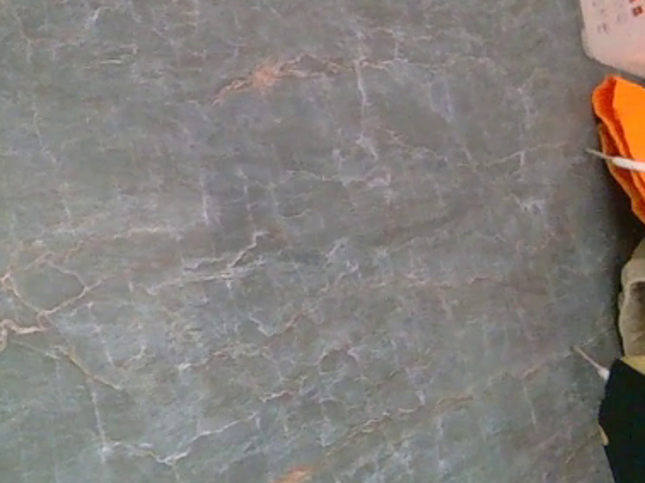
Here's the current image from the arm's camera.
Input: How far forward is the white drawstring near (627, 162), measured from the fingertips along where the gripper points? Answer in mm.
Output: 325 mm
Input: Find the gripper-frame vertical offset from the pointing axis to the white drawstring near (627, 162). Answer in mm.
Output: Down: 129 mm
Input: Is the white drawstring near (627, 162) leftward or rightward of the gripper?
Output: Right
